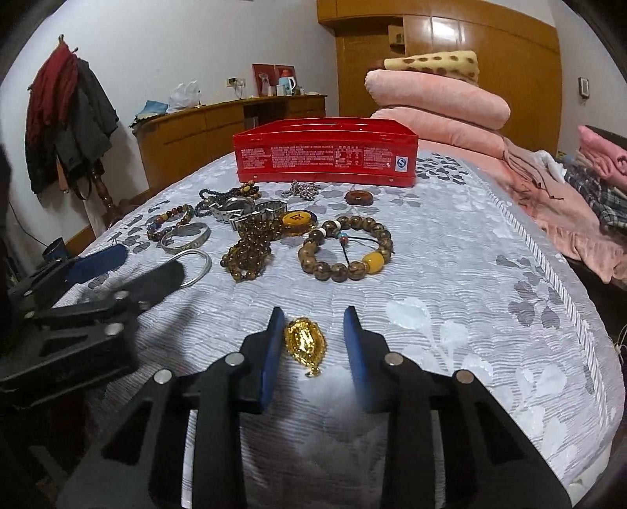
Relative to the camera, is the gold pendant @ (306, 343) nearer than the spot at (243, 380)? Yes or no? No
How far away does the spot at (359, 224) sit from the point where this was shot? 20.1 centimeters
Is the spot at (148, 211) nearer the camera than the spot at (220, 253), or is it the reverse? The spot at (220, 253)
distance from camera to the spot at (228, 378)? 6.5 centimeters
